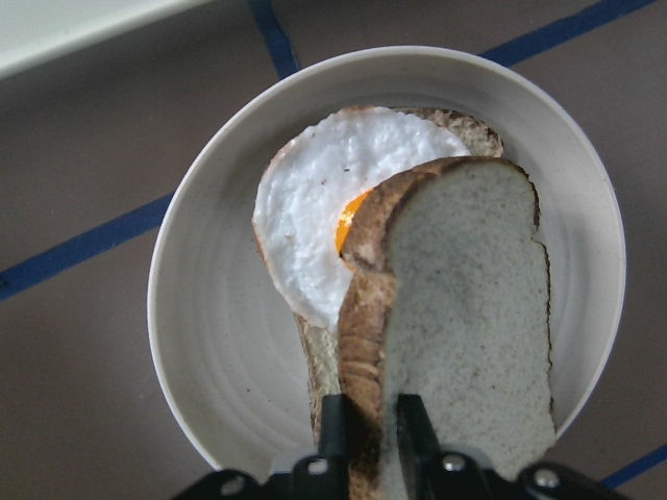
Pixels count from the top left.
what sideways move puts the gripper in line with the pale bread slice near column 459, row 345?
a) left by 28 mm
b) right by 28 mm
b) right by 28 mm

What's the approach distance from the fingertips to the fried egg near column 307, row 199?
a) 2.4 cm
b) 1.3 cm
a) 2.4 cm

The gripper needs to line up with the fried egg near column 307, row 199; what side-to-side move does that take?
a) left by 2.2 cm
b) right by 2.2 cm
a) left by 2.2 cm

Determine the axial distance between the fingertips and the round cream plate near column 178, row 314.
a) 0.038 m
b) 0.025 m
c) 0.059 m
b) 0.025 m

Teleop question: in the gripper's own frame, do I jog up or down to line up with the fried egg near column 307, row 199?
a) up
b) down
a) up

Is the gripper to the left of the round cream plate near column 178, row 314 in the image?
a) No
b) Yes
a) No

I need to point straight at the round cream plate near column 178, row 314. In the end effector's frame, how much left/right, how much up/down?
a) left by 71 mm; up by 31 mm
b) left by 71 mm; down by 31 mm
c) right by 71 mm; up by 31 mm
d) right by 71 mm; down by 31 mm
a) left by 71 mm; up by 31 mm

